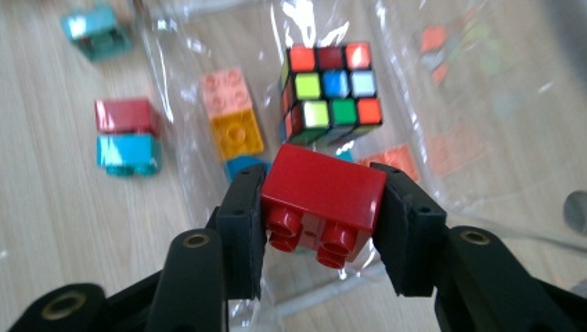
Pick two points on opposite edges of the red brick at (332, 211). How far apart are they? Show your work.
True size: about 2.8 cm
Endpoints: (262, 191), (375, 224)
Apparent size = sqrt((375 - 262)^2 + (224 - 191)^2) = 118 px
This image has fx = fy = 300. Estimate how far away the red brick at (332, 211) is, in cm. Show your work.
Depth = focal length * true size / apparent size = 300 * 2.8 / 118 = 7.1 cm
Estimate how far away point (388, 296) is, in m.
0.238
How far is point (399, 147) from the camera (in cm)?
23.2
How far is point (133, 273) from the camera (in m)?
0.205
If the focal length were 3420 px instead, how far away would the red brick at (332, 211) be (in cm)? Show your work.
Depth = focal length * true size / apparent size = 3420 * 2.8 / 118 = 81.2 cm
